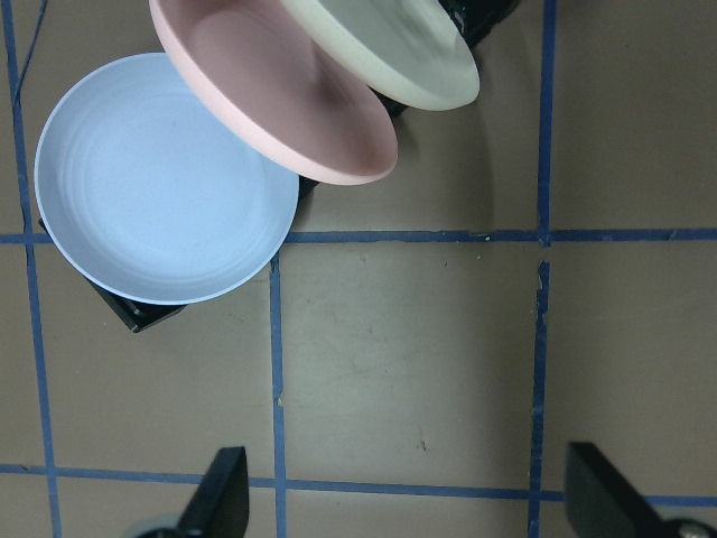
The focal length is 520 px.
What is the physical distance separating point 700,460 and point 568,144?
0.301 meters

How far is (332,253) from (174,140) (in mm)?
169

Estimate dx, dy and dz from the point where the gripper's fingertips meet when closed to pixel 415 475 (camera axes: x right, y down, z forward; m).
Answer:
(0.038, 0.134, 0.325)

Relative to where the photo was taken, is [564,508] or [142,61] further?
[564,508]

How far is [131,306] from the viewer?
419 millimetres

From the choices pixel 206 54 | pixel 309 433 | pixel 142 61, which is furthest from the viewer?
pixel 309 433

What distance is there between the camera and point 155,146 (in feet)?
1.480

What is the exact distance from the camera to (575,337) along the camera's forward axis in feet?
1.488

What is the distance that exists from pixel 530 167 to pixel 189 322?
33.9cm

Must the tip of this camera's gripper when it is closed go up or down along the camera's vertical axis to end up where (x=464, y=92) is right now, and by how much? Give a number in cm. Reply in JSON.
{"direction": "up", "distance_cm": 18.0}

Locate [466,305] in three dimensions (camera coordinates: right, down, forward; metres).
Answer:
(0.093, 0.030, 0.461)

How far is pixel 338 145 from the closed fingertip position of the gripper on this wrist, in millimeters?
258

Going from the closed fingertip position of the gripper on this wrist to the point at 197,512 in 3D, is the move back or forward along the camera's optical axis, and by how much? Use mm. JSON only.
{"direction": "back", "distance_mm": 47}

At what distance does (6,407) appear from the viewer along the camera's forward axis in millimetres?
524

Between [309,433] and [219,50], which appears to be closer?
[219,50]

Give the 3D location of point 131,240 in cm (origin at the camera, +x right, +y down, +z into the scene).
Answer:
(-19.9, -2.7, 45.1)

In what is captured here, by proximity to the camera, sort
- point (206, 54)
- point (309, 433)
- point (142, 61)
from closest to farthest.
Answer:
point (206, 54), point (142, 61), point (309, 433)

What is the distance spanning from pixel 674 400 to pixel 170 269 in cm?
45.2

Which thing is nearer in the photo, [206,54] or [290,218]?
[206,54]

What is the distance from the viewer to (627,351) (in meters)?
0.450

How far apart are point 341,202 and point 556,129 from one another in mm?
192

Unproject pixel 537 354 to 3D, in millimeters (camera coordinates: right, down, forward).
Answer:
(155, 74, 459)

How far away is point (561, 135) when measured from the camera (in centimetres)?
43.5

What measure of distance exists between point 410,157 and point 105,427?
0.395 m

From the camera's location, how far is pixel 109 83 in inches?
16.31

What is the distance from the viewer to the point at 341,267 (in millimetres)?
470

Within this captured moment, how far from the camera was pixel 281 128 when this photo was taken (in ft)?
1.031
